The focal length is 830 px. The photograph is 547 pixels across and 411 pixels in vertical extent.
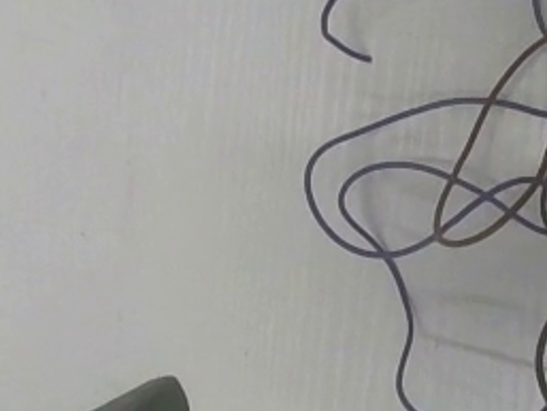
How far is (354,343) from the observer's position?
0.289 m

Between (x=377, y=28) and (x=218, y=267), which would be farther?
(x=218, y=267)

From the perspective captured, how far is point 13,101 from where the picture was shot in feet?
1.152

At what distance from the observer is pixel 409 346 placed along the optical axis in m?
0.278

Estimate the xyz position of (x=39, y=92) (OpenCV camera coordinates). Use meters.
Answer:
(-0.086, -0.042, 0.345)

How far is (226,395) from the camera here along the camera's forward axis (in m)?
0.316

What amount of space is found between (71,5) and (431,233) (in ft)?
0.529

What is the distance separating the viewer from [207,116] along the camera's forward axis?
311 millimetres

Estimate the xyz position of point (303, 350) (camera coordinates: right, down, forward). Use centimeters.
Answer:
(1.1, 5.1, 29.9)

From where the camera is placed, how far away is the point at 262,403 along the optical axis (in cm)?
30.9

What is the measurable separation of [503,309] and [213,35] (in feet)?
0.455

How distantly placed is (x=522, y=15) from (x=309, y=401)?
0.150 metres

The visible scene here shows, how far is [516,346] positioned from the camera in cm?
26.0

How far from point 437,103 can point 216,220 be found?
0.093 m

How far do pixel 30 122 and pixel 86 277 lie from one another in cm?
6.3

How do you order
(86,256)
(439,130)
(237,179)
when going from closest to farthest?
(439,130) → (237,179) → (86,256)

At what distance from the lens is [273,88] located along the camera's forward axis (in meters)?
0.298

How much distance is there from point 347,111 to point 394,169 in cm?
2.5

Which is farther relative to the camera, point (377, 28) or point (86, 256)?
point (86, 256)

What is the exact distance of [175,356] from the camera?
1.066 feet

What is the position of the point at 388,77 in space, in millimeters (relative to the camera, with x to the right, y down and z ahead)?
(38, -42, 277)

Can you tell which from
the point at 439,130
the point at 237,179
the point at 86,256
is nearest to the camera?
the point at 439,130
